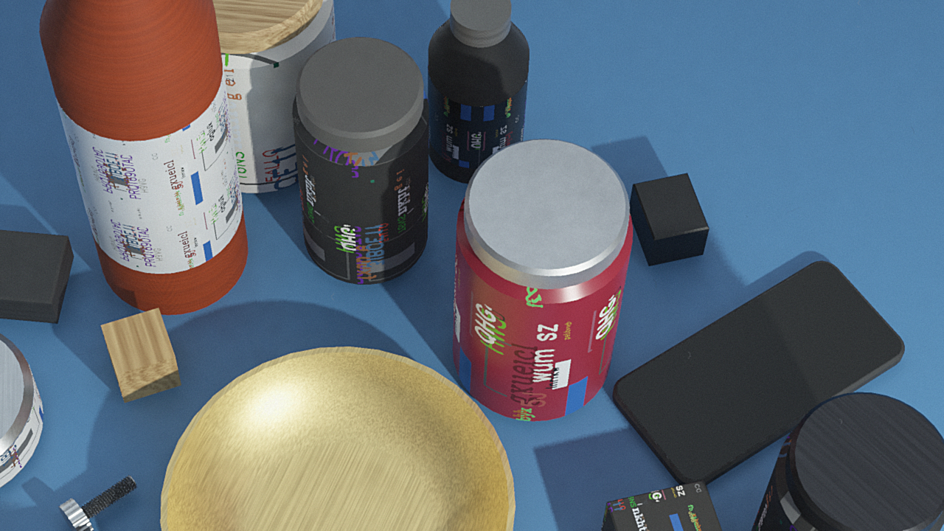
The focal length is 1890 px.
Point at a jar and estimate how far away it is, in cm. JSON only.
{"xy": [539, 278], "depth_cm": 81.6}
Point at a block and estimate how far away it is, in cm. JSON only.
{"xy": [668, 219], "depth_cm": 96.2}
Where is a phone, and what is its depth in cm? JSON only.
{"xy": [757, 373], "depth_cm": 93.6}
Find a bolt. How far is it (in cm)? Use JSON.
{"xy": [95, 505], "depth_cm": 88.5}
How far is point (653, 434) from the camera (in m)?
0.92
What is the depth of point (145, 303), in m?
0.95
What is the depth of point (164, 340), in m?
0.91
